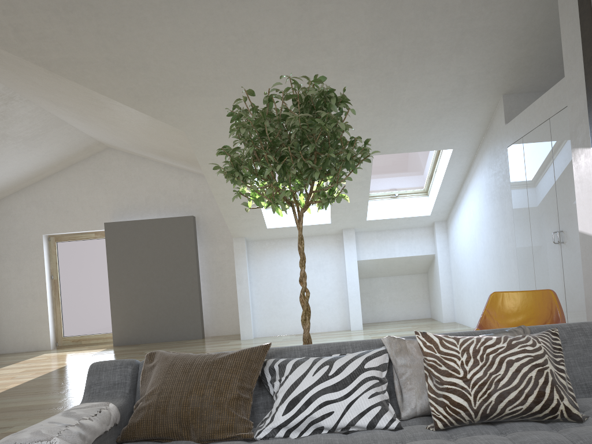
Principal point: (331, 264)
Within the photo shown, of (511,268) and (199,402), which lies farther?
(511,268)

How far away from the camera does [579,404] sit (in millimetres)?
1974

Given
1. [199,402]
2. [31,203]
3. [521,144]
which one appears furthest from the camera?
[31,203]

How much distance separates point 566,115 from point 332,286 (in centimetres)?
511

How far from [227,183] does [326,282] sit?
2613 millimetres

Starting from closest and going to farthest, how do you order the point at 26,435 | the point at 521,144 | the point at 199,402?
the point at 26,435 → the point at 199,402 → the point at 521,144

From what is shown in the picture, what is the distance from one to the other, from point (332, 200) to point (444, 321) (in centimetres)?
642

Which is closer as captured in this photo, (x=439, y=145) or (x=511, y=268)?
(x=511, y=268)

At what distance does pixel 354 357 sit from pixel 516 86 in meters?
4.76

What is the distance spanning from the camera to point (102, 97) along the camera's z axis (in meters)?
5.43

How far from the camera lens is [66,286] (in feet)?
32.1

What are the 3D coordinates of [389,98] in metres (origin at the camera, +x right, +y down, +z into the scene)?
(0.65, -1.85, 5.72)

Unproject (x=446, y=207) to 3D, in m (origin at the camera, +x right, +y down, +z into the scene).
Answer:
(1.84, -0.91, 8.25)

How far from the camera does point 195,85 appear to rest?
529 cm

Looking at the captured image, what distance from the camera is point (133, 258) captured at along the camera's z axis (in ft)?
30.5

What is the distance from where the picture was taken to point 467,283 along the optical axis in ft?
25.4

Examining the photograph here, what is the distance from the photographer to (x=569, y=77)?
13.1 feet

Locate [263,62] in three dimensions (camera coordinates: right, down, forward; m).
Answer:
(-0.67, -2.00, 5.08)

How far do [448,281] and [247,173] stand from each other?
636cm

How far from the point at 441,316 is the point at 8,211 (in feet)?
26.8

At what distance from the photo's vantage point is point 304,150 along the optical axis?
2.57m

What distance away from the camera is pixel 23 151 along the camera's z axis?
826cm

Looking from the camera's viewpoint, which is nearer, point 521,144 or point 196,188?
point 521,144
